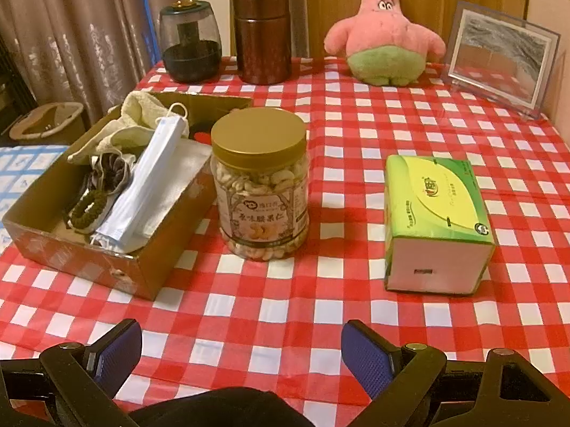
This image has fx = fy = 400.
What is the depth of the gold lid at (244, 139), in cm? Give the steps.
Physical size ≈ 8.8 cm
Opposite edges: (211, 139), (306, 139)
Size in the image = 306 − 211 = 95 px
Distance from the camera = focal length × physical size / size in the image = 400 × 8.8 / 95 = 37.1 cm
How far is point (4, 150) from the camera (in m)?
1.284
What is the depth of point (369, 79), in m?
0.691
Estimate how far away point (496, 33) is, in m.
0.564
